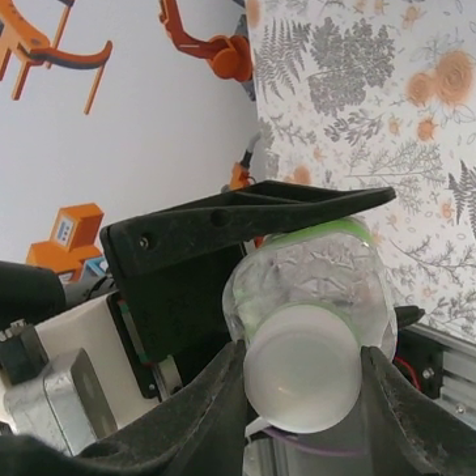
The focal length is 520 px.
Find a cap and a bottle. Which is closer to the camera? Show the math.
Cap: at (302, 368), depth ≈ 14.3 cm
Bottle: at (311, 273), depth ≈ 18.5 cm
Depths: 14.3 < 18.5
Closer to the camera: cap
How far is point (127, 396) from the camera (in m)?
0.213
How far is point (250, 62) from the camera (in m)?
0.808
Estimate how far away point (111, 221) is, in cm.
73.6
